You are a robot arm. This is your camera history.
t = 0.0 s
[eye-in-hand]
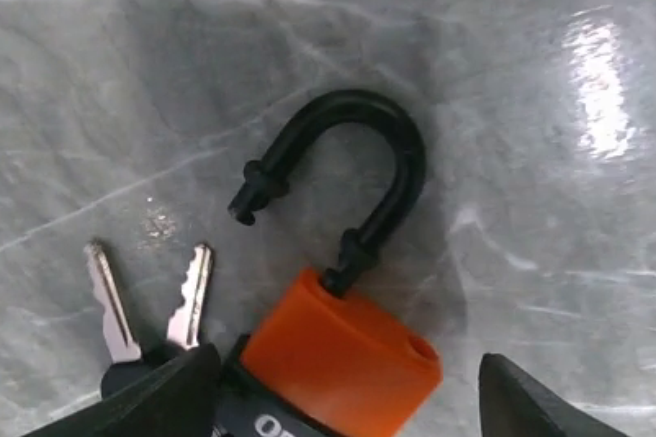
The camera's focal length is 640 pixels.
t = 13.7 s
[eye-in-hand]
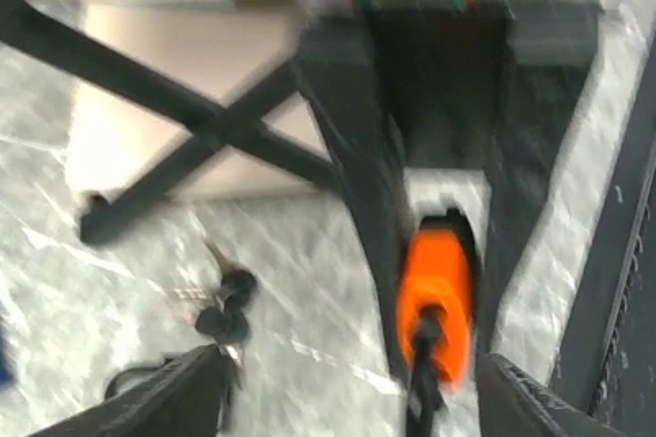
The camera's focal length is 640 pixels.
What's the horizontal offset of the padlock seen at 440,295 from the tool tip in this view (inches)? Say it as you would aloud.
One inch right.

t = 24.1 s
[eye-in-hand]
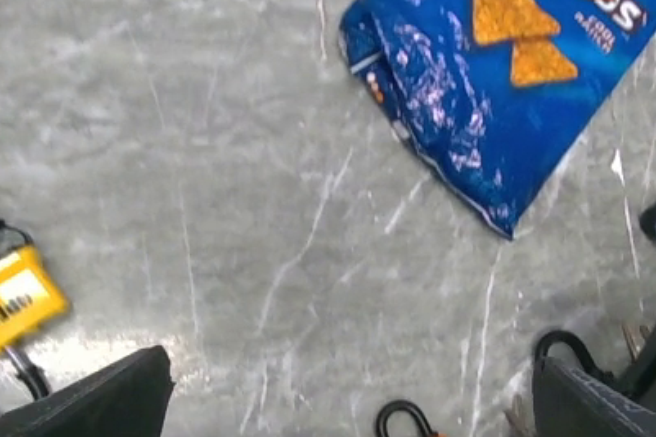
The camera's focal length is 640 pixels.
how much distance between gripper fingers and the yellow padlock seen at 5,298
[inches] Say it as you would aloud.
Nine inches.

